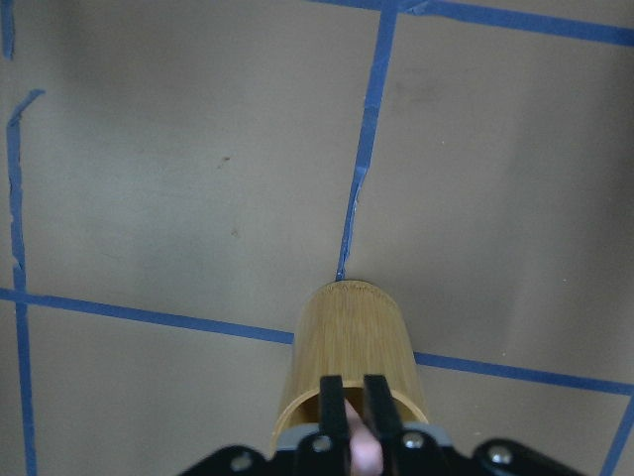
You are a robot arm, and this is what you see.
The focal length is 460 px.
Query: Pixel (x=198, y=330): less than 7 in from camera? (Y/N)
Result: N
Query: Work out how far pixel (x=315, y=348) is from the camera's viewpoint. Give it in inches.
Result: Around 9.9 in
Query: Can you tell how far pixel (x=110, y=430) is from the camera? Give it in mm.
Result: Around 388 mm
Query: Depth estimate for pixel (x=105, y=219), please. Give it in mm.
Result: Around 333 mm
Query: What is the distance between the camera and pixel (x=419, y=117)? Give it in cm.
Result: Around 29.9 cm
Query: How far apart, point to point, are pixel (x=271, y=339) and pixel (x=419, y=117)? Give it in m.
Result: Around 0.193 m
